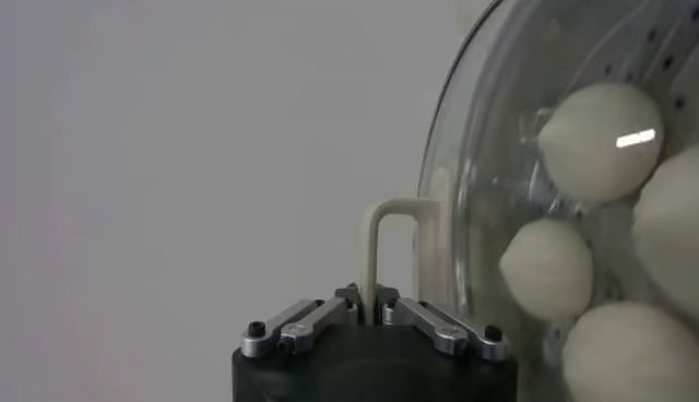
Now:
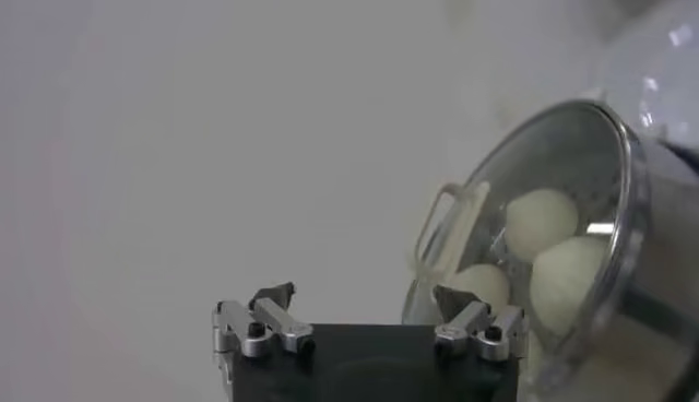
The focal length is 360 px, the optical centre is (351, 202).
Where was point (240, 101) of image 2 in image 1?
[173, 139]
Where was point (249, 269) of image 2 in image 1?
[265, 319]
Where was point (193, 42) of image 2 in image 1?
[93, 97]
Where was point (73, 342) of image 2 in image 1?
out of view
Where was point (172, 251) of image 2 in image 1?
[173, 337]
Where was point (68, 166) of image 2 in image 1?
[21, 295]
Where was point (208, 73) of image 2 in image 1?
[124, 125]
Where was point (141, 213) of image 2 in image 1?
[123, 310]
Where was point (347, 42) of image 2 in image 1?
[261, 17]
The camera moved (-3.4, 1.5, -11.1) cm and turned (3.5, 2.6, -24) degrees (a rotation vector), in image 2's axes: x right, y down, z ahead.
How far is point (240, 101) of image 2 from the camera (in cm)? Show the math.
Match in image 1: (173, 139)
Lens distortion: small
Without the rotation = (173, 139) rotated by (-3.5, -2.6, 24) degrees = (193, 89)
Disparity in x = 193 - 240 = -47 px
Pixels from centre = 193 - 351 = -158 px
Depth = (focal length * move right - pixels from centre * move ahead) / disparity = (360 * (-3.4) - (-158) * (-11.1)) / (-47) = (-1224 - 1753.8) / (-47) = -2977.8 / (-47) = 63.4 cm
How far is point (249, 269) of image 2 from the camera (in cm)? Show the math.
Match in image 1: (265, 319)
Lens distortion: small
Without the rotation = (265, 319) rotated by (-3.5, -2.6, 24) degrees = (200, 295)
Disparity in x = 200 - 249 = -49 px
Pixels from centre = 200 - 351 = -151 px
Depth = (focal length * move right - pixels from centre * move ahead) / disparity = (360 * (-3.4) - (-151) * (-11.1)) / (-49) = (-1224 - 1676.1) / (-49) = -2900.1 / (-49) = 59.2 cm
